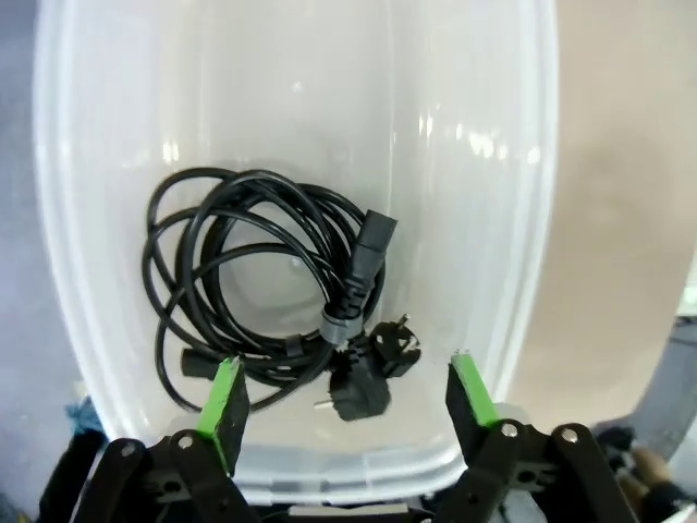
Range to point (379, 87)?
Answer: 23.2 cm
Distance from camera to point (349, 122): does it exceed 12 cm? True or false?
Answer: True
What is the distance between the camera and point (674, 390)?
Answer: 165.2 cm
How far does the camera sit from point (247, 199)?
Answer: 21.5 cm
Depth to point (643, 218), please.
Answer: 29.3 cm
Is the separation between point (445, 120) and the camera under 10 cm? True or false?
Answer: False
